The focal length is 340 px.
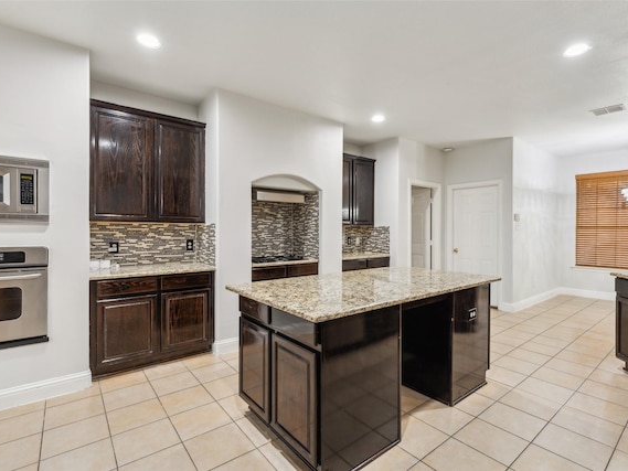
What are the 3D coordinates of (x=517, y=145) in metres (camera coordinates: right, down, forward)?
(3.25, -1.45, 5.36)

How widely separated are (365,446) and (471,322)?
1.31 meters

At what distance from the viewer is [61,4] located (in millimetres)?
2296

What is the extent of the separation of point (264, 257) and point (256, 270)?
0.73 metres

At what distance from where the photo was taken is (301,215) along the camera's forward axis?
4.84 meters

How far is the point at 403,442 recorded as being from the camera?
2.13 m

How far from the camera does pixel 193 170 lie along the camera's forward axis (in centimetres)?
372

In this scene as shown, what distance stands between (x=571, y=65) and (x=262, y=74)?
2.82 m

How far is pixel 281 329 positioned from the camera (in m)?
1.99

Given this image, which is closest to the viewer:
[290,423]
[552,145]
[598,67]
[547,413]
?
[290,423]

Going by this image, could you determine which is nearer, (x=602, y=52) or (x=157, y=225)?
(x=602, y=52)

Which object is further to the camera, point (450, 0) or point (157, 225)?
point (157, 225)

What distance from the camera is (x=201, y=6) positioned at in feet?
7.52

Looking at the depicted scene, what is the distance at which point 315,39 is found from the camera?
266 centimetres

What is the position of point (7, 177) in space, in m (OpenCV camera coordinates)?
(-2.25, -0.43, 2.52)

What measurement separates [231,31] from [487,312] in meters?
3.07

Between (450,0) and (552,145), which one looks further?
(552,145)

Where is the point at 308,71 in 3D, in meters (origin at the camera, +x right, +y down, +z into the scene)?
(-0.05, -1.55, 3.20)

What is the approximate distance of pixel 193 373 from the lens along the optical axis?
3.17m

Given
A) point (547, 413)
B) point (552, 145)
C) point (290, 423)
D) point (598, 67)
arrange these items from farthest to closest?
point (552, 145) → point (598, 67) → point (547, 413) → point (290, 423)

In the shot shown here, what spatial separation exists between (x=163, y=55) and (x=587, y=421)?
4338 mm

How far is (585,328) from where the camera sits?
4515 mm

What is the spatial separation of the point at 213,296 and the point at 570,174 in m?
7.00
